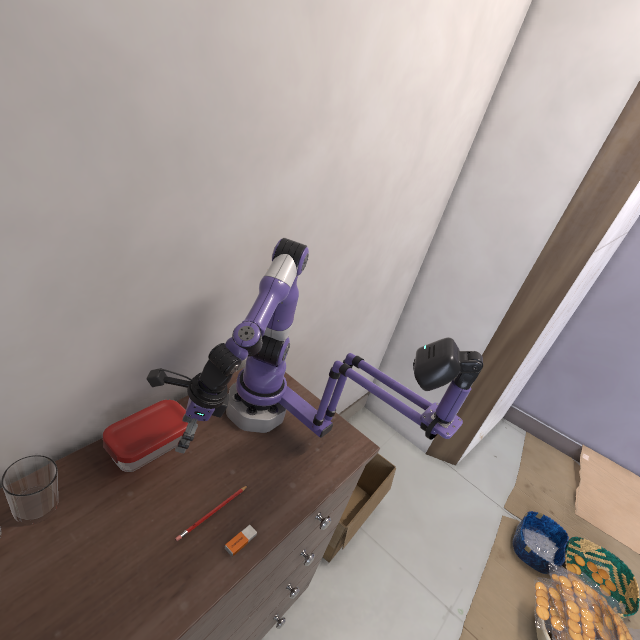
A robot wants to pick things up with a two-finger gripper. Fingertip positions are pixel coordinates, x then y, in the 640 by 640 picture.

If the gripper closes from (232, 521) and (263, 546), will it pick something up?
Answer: Yes

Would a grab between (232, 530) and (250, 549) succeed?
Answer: Yes

